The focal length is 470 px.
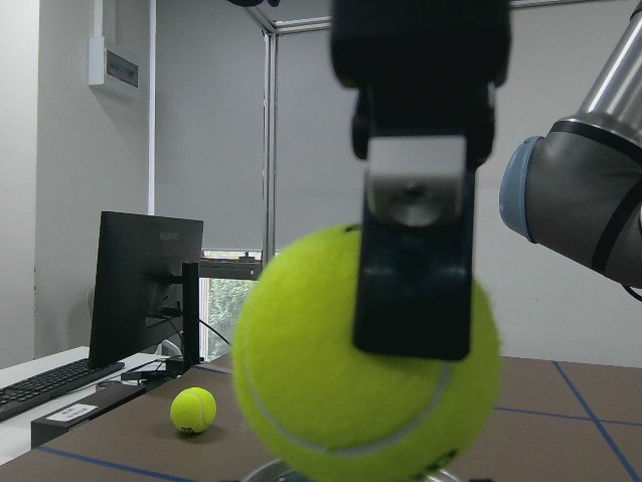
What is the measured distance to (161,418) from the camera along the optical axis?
0.776 metres

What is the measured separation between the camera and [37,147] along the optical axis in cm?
208.1

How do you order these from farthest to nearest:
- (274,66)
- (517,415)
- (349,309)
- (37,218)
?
(37,218), (274,66), (517,415), (349,309)

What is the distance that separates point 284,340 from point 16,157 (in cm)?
238.4

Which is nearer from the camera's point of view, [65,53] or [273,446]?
[273,446]

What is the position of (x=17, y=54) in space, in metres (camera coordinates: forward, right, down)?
(2.107, -1.375, -0.844)

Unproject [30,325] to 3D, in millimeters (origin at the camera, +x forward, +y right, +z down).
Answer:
(2076, -1294, 377)

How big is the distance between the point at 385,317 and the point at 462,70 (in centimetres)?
8.7

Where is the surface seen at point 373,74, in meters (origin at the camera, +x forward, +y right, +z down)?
(0.159, 0.018, -0.056)

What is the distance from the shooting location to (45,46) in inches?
84.07

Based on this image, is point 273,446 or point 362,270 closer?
point 362,270

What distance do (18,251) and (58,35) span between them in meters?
1.029

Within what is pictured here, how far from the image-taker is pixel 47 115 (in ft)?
7.028

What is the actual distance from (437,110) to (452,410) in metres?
0.115

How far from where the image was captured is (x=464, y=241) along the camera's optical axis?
16.3 cm

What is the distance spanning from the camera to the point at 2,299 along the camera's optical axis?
209.6 centimetres

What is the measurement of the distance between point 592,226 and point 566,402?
665 millimetres

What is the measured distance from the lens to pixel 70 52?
227.1cm

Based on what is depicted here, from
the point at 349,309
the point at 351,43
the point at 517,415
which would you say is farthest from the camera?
the point at 517,415

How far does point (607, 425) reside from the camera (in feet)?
2.586

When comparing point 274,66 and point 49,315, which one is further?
point 49,315

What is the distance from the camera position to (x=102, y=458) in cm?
63.7

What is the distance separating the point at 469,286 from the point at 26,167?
2384mm
